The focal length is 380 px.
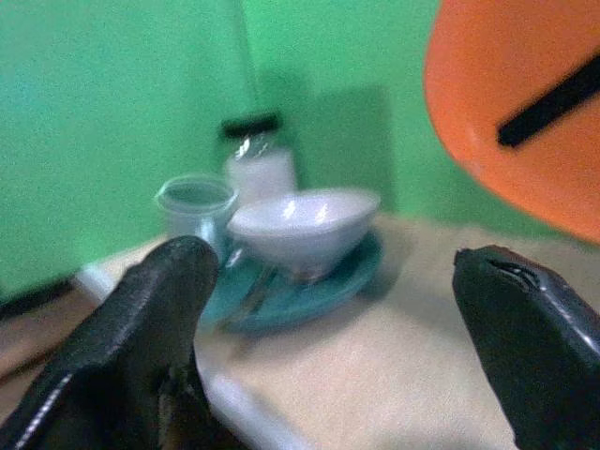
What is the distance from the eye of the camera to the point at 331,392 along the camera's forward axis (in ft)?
0.825

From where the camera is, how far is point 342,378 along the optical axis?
10.24 inches

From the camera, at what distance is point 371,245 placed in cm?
37.9

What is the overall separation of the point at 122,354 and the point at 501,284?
0.071 meters

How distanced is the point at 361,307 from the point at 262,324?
86mm

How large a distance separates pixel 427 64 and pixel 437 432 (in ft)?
0.713

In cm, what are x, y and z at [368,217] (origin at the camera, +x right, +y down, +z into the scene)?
(5.6, -0.6, 32.4)

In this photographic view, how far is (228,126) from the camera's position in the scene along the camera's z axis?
52.9cm

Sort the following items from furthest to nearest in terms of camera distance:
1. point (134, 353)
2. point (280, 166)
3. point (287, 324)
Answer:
1. point (280, 166)
2. point (287, 324)
3. point (134, 353)

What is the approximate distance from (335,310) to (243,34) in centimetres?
46.1

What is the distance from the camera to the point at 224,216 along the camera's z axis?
1.172ft

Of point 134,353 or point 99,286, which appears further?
point 99,286

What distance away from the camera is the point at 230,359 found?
11.73 inches

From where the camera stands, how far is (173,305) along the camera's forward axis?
0.243ft

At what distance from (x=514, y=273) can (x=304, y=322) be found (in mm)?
260

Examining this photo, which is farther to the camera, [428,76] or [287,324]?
[287,324]

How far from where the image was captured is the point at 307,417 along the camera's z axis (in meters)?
0.238

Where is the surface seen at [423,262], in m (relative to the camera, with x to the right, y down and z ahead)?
(0.118, 0.037, 0.374)

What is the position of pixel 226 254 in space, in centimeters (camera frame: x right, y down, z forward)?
(-7.6, 2.9, 37.7)

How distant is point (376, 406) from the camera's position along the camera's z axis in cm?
23.4

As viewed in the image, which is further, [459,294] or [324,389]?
[324,389]

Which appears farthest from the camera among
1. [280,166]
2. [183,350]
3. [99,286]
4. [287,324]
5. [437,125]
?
[280,166]

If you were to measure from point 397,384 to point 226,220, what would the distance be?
0.675ft
